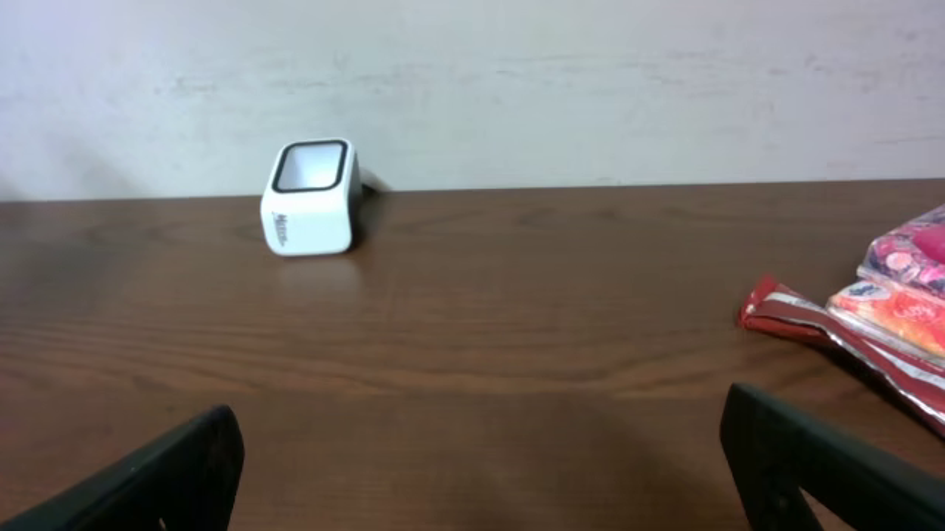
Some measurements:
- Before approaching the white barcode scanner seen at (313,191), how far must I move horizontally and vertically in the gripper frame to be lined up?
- 156 mm to the left and 60 mm down
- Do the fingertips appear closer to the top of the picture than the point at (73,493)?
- yes
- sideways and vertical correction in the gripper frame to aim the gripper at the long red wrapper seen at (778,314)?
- 220 mm to the right and 103 mm down
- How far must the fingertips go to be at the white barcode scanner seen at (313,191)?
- 423 mm
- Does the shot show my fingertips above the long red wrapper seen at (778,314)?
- no
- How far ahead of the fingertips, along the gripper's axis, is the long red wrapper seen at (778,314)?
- 224 mm
